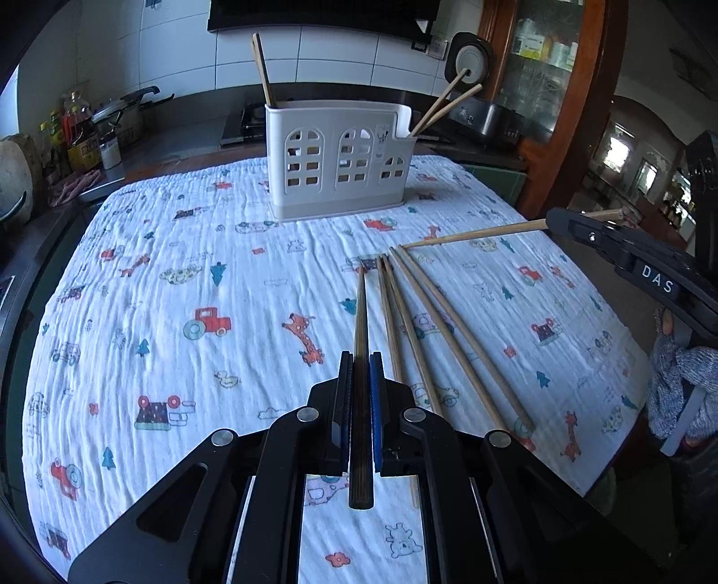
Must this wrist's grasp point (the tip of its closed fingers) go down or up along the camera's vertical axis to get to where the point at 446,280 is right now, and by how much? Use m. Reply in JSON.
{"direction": "up", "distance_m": 0.045}

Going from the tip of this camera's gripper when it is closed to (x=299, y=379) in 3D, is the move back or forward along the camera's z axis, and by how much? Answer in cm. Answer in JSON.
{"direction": "forward", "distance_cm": 6.6}

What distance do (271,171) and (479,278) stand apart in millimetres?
276

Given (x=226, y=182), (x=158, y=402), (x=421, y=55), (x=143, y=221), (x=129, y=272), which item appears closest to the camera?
(x=158, y=402)

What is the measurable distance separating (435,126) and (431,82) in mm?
292

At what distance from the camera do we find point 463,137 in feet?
3.15

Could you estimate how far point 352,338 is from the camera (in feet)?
0.75

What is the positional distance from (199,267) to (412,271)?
0.23m

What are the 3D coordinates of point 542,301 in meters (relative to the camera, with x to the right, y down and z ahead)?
(0.226, 0.013, 0.295)

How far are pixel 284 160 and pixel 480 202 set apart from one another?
360 millimetres

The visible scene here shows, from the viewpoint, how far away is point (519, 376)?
218 mm

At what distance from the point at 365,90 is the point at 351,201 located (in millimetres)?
973

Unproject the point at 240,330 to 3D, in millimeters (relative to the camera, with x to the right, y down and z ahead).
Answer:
(-103, 34, 217)

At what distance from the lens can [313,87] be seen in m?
0.89

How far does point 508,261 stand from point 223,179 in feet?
1.54

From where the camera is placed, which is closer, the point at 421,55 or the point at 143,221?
the point at 143,221

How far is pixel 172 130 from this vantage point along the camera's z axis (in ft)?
2.34

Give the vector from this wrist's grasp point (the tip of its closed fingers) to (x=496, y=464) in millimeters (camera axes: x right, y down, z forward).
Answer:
(32, 7, -80)

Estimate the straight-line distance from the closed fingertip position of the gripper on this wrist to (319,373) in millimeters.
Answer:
84

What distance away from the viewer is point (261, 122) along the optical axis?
2.292ft

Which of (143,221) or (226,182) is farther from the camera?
(226,182)

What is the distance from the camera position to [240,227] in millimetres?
317

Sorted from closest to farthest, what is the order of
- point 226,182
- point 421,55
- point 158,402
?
point 158,402
point 226,182
point 421,55

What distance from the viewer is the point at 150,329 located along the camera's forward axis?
198 mm

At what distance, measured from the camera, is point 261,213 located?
13.53 inches

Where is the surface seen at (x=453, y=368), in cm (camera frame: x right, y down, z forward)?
(7.6, 6.5, 21.8)

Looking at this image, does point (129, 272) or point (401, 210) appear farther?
point (401, 210)
